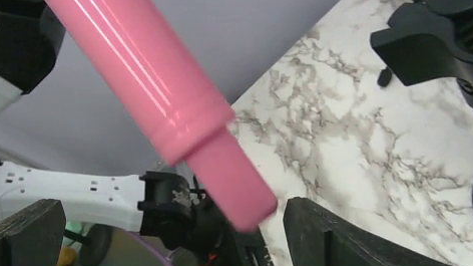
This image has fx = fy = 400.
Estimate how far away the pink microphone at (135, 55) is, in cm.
14.3
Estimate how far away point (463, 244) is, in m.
0.355
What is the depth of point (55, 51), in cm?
34.5
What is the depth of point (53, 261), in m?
0.134
